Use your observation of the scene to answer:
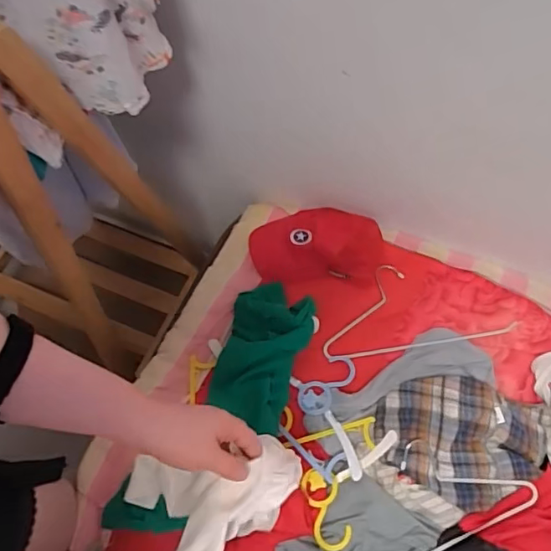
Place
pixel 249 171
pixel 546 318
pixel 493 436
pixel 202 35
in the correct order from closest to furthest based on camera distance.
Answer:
pixel 202 35, pixel 493 436, pixel 546 318, pixel 249 171

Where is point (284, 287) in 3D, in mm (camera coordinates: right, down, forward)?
(21, 20, 935)

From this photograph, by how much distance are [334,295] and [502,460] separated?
0.377 metres

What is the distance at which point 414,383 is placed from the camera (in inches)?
33.40

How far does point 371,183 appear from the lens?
1.063 m

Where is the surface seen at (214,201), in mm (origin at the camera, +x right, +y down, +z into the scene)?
(-135, -177, 1209)

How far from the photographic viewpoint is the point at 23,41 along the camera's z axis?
532mm

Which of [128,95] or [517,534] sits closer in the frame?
[128,95]

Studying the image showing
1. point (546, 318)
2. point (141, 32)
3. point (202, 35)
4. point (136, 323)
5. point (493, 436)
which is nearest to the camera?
point (141, 32)

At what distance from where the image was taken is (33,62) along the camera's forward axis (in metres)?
0.560

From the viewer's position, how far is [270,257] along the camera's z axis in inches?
37.43

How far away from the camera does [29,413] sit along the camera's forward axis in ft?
1.470

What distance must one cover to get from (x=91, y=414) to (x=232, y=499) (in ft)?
0.591

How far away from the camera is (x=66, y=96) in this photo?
63.4 cm

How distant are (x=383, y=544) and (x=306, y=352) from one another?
0.317 m

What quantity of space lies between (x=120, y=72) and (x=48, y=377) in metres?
0.362

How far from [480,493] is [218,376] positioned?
0.438 m

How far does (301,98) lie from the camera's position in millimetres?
924

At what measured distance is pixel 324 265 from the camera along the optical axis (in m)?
0.920

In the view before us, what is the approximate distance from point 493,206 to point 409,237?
7.17 inches

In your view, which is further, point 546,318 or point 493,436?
point 546,318

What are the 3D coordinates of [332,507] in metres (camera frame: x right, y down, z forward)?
(0.091, 0.350, 0.794)

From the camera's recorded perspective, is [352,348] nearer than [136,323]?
Yes
